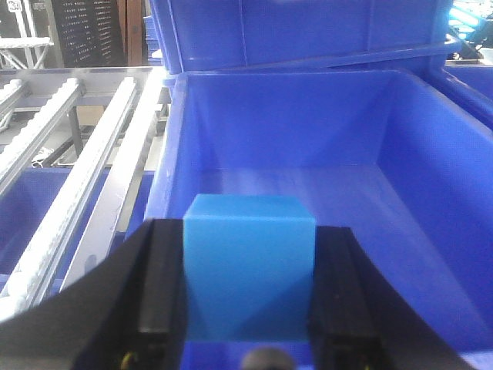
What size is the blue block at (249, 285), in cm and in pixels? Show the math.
Physical span ≈ 4.0 cm
Edges: (249, 196), (249, 340)
Span in the image = 340 - 196 = 144 px
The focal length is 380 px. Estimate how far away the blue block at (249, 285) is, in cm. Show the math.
Distance from the camera = focal length * physical span / span in the image = 380 * 4.0 / 144 = 10.6 cm
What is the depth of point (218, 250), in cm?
9.8
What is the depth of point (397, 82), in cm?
58.2
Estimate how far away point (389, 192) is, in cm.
60.6
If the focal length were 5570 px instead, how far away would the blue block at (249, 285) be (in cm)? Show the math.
Distance from the camera = focal length * physical span / span in the image = 5570 * 4.0 / 144 = 154.7 cm
